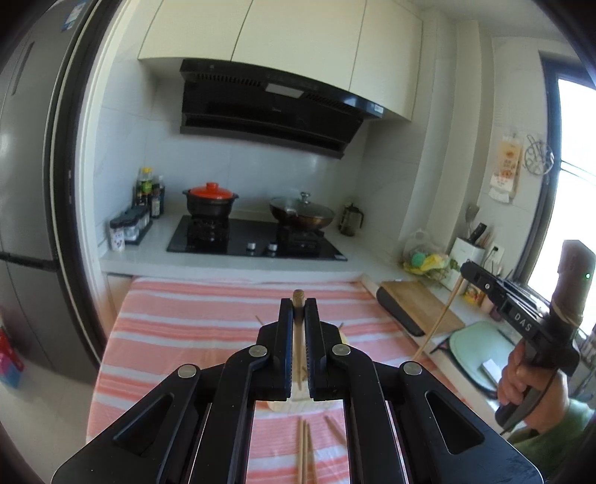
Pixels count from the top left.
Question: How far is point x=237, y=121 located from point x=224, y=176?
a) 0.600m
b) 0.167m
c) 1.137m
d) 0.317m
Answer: d

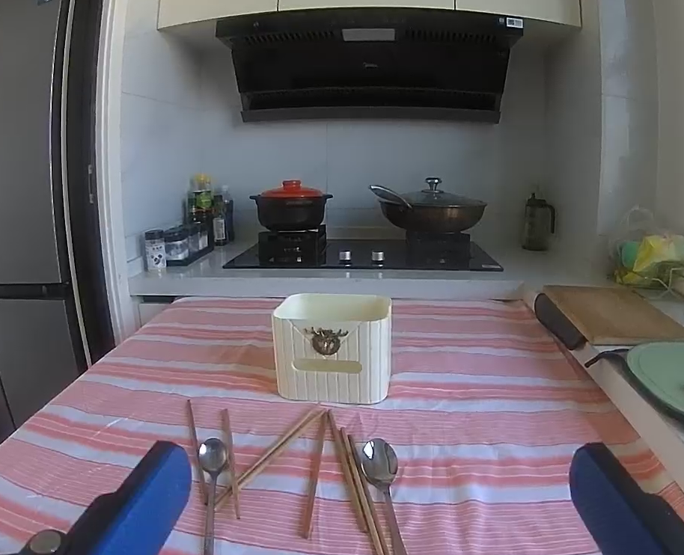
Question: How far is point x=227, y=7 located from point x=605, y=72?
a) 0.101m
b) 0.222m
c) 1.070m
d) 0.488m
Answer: c

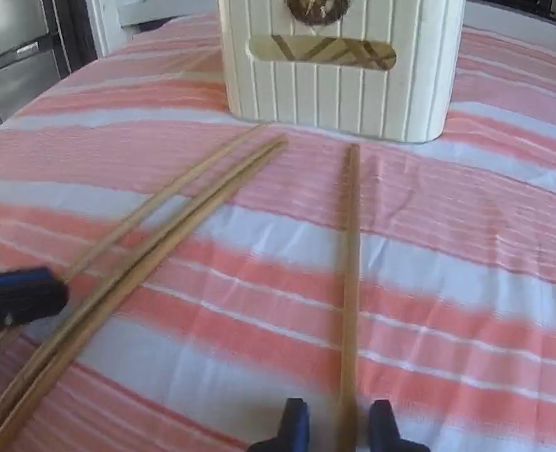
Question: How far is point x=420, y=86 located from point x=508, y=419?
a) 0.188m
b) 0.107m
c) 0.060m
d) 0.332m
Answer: a

